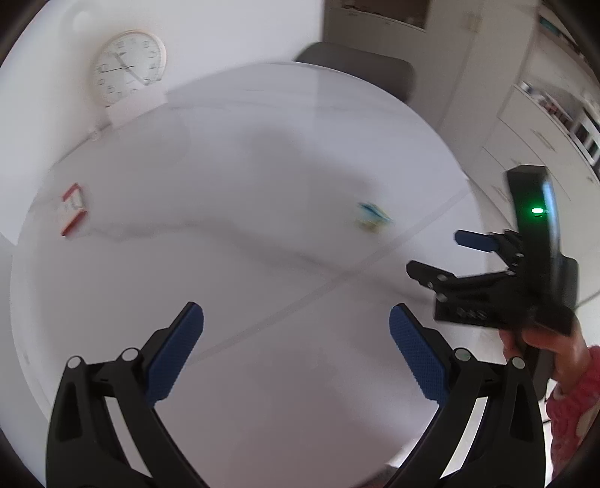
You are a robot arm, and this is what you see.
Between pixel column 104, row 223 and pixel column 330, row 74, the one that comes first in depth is pixel column 104, row 223.
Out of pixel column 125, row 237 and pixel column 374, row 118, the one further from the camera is pixel column 374, row 118.
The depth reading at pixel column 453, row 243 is 0.321 m.
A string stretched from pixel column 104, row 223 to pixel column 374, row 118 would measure 0.628 m.
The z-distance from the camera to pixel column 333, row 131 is 0.437 m.
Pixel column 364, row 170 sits 0.384 m from the camera.
